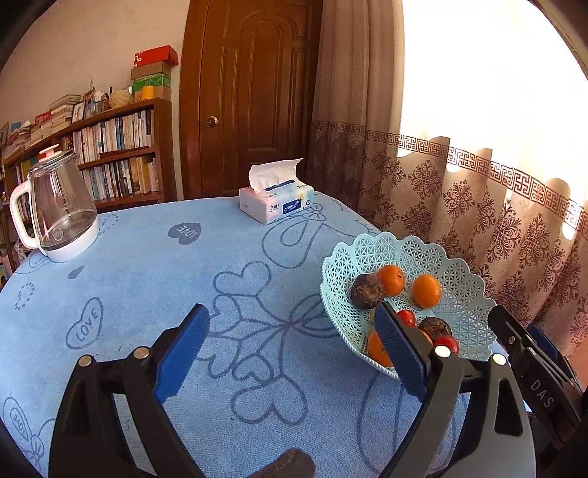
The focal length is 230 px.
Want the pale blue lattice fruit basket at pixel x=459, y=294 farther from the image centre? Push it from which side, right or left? left
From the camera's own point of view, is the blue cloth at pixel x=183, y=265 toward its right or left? left
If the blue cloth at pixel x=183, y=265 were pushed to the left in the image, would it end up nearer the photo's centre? no
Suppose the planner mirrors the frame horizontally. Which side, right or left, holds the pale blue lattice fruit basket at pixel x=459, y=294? left
